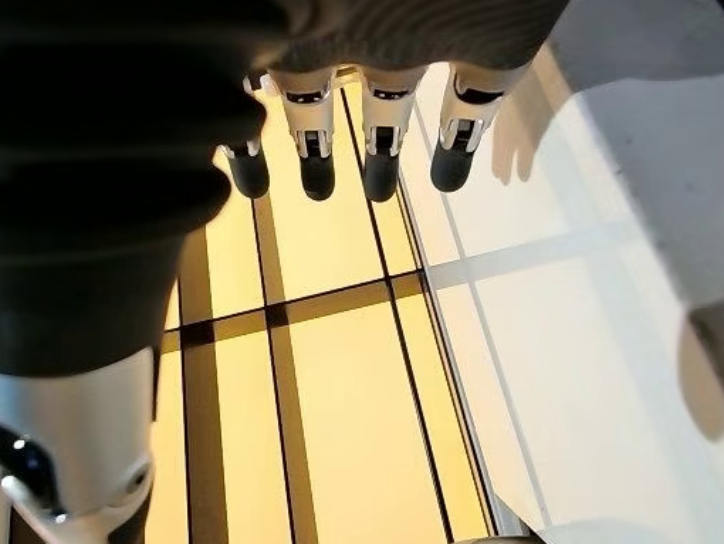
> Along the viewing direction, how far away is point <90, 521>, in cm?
Its depth is about 7.3 cm.
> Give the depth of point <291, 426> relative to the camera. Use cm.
It's 71.5 cm away.
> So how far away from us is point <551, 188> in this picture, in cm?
I'd estimate 15.2 cm.
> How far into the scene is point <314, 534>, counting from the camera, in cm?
The depth is 65.1 cm.
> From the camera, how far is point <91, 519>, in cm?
The camera is 7.3 cm from point <91, 519>.
